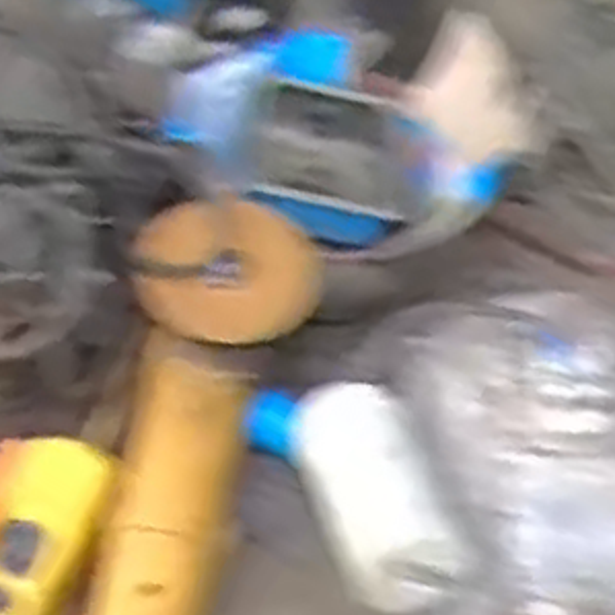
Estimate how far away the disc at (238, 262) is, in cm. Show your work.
Edges: (133, 272), (322, 272)
True size: about 11.3 cm
Size in pixels = 322 - 133 = 189 px
Focal length: about 1400 px
Depth = focal length * true size / size in pixels = 1400 * 11.3 / 189 = 83.7 cm
